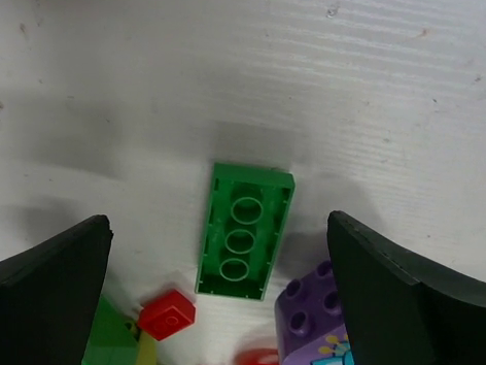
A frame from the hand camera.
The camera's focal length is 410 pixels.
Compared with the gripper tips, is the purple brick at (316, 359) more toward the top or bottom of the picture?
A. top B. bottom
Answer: B
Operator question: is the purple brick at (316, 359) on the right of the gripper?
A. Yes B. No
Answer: A
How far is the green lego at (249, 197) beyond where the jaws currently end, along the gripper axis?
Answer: 0.012 metres
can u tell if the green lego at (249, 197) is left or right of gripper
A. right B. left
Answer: A
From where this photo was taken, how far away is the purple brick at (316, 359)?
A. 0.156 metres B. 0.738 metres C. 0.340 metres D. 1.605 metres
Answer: A
